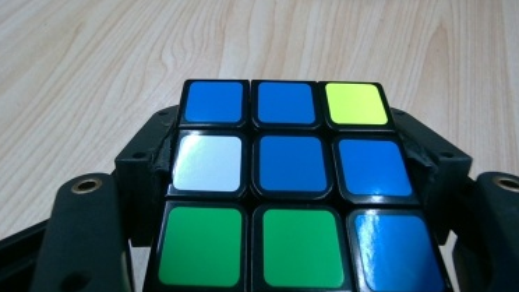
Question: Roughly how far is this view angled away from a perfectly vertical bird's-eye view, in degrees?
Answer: 31

